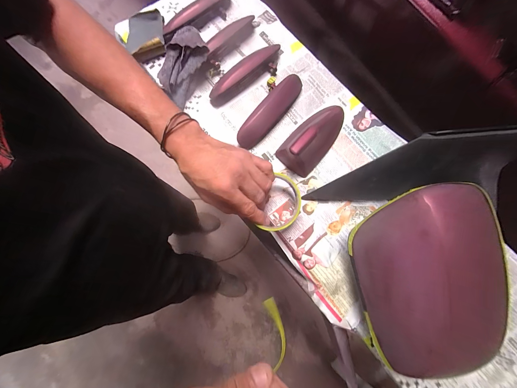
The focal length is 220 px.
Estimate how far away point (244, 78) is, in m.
0.409
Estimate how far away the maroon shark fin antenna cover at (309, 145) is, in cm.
36.2
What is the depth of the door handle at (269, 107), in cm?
40.1
